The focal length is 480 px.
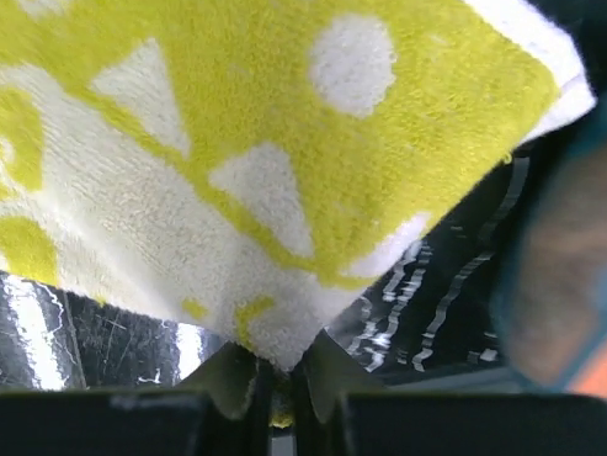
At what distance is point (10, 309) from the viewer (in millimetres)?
173

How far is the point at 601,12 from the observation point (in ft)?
0.551

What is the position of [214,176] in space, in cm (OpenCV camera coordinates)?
(-2.0, -1.1, 10.6)

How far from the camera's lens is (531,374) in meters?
0.220

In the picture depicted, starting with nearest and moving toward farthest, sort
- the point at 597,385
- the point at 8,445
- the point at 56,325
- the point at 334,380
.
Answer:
the point at 8,445 → the point at 334,380 → the point at 56,325 → the point at 597,385

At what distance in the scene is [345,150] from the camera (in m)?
0.101

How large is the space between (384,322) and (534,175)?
0.096 m

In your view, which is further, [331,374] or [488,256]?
[488,256]

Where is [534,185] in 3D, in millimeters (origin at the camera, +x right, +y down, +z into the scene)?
(98, -18, 207)

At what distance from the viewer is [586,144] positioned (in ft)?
0.578

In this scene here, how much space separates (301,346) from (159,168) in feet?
0.165

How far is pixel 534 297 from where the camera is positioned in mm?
209

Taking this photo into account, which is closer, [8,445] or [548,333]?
[8,445]

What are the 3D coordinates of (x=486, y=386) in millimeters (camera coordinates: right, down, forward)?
(120, 104, 315)

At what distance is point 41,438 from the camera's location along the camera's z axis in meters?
0.031

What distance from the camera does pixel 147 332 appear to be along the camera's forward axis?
0.653ft

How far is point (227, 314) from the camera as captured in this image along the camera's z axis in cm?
10.7

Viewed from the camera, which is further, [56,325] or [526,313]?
[526,313]

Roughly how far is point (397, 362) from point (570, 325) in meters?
0.095

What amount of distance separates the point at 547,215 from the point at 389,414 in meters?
0.182

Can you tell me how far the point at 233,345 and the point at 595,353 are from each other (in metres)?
0.168

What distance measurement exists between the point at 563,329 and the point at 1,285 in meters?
0.220

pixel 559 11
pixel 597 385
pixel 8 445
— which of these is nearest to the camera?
pixel 8 445
